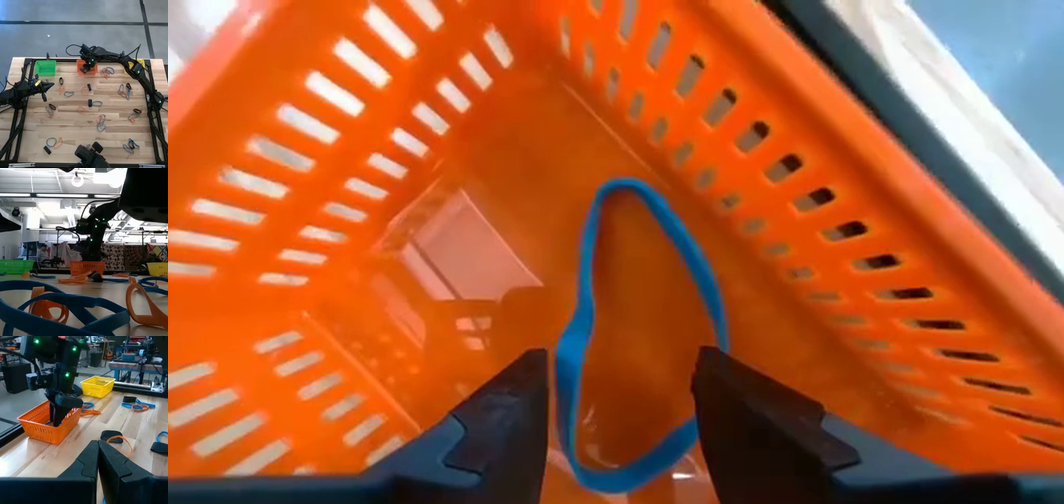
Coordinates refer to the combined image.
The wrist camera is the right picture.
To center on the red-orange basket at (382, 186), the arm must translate left.
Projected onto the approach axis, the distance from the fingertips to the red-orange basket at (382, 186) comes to 2 cm.
